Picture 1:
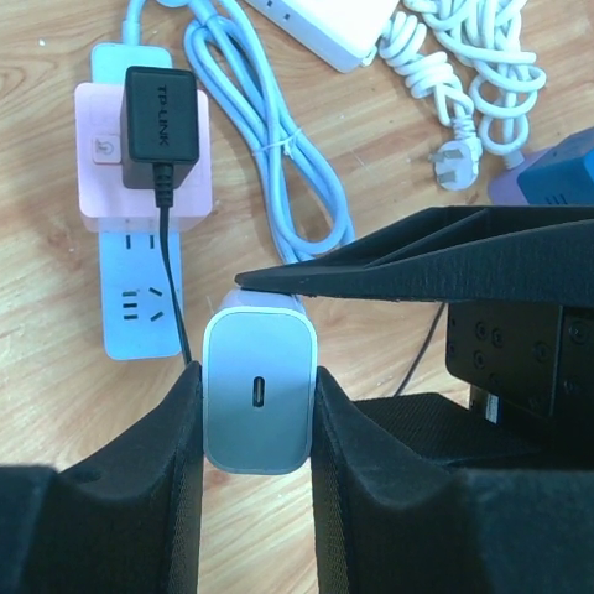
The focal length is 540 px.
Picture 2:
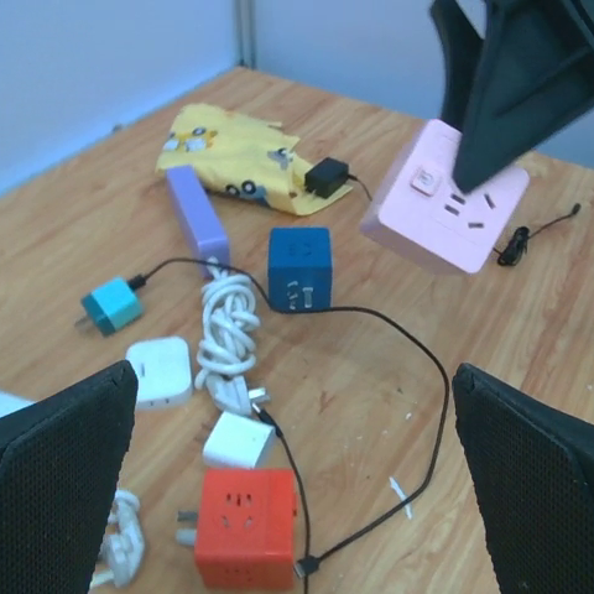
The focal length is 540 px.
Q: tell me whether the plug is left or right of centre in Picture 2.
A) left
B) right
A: A
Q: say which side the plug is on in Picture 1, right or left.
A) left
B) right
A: A
